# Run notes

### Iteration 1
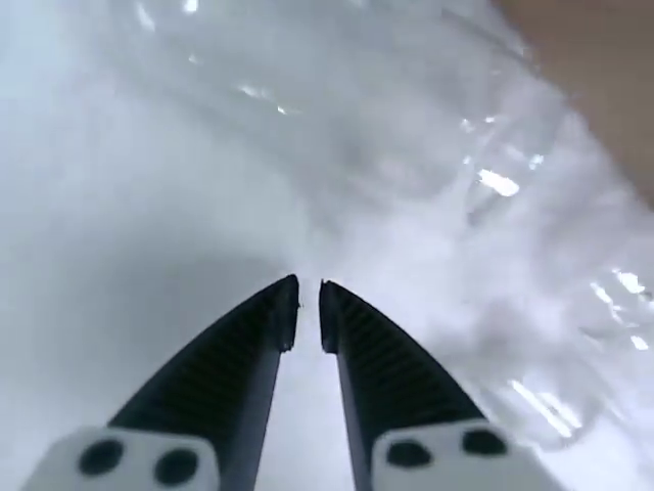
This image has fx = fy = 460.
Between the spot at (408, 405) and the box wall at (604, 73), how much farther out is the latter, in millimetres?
About 37 millimeters.
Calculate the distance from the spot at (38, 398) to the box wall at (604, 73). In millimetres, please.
About 194 millimeters.
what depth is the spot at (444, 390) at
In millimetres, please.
About 94 millimeters.

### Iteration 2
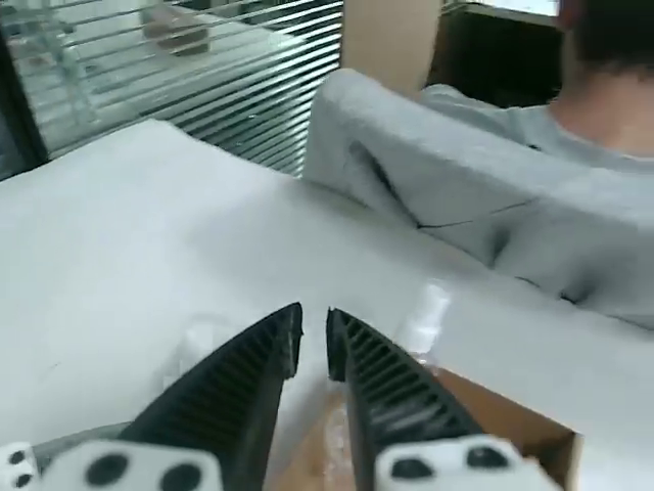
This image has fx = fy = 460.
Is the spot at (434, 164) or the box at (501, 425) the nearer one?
The box at (501, 425).
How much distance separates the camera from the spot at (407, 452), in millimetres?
About 77 millimeters.
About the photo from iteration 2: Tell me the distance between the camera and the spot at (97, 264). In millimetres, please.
About 470 millimeters.

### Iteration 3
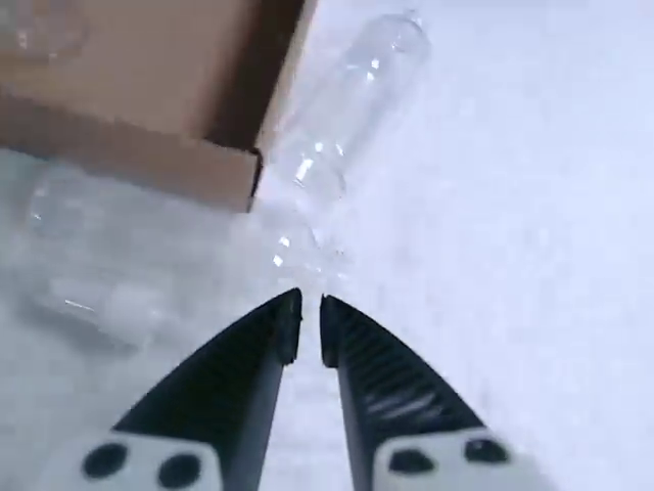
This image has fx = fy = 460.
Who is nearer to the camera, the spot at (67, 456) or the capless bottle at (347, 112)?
The spot at (67, 456).
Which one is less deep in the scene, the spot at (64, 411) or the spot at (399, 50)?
The spot at (64, 411).

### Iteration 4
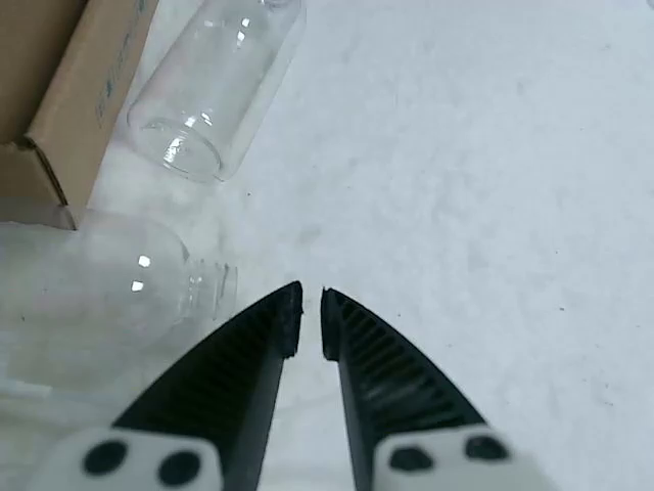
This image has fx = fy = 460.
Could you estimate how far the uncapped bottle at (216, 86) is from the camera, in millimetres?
About 215 millimeters.

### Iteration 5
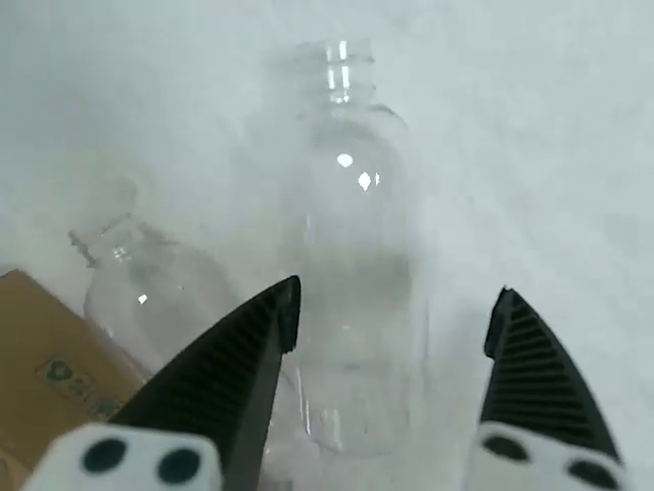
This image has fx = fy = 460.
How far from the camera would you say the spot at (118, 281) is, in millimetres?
About 175 millimeters.
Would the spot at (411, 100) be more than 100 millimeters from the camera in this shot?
Yes.
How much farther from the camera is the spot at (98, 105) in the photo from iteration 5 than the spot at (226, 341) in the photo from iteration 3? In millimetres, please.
43 millimeters.
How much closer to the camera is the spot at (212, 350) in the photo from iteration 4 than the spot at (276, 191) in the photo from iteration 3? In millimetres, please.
115 millimeters.
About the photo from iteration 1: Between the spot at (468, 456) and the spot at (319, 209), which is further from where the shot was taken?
The spot at (319, 209).
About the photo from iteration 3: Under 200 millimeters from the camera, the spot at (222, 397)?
Yes.
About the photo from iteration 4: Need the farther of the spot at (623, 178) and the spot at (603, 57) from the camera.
The spot at (603, 57).
